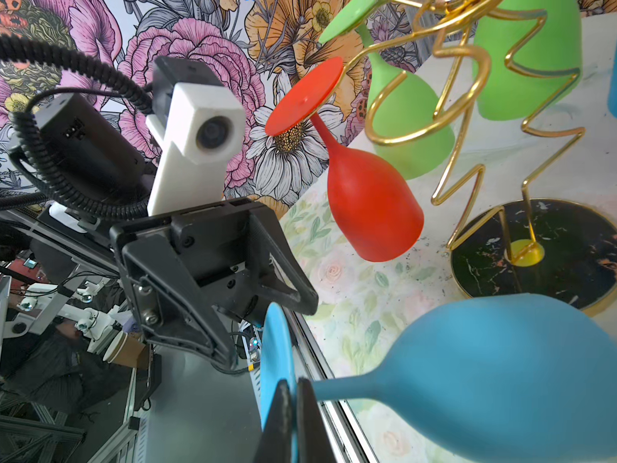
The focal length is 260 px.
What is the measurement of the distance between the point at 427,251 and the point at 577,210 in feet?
0.544

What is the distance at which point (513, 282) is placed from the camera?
0.310 metres

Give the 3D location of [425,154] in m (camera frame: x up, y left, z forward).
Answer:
(0.079, -0.128, 0.299)

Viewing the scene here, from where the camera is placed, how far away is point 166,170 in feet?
0.483

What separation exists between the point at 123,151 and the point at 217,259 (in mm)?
109

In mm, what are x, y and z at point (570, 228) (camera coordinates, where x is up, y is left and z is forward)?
(3, -292, 309)

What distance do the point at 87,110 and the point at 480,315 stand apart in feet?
0.853

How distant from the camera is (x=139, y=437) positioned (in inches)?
23.17

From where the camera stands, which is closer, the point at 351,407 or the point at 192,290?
the point at 192,290

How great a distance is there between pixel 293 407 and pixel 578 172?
46.6cm

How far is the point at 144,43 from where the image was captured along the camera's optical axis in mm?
537

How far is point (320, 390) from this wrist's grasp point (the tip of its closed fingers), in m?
0.013

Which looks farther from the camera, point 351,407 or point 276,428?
point 351,407

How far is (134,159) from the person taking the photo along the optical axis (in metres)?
0.204

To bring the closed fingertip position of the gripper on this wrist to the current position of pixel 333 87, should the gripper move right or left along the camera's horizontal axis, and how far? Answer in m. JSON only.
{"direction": "right", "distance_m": 0.023}

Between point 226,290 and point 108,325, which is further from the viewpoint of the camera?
point 108,325

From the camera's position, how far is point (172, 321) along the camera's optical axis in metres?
0.156

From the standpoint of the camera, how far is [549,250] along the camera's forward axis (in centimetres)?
30.8

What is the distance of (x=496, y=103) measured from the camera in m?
0.284

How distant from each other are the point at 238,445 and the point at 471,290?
1.406 feet

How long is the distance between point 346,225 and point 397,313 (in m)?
0.202

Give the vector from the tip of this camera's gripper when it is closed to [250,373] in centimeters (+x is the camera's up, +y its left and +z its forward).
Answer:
(-20.5, 10.7, 39.7)

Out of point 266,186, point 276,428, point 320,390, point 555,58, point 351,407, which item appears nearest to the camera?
point 276,428

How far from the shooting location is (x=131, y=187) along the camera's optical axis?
19.8 cm

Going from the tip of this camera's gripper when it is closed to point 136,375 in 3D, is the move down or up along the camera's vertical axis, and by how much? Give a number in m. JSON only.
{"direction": "down", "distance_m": 0.335}

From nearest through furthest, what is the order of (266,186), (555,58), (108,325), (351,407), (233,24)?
(555,58) < (351,407) < (233,24) < (266,186) < (108,325)

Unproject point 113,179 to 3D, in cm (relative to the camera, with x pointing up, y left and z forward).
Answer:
(3.6, 14.6, 18.7)
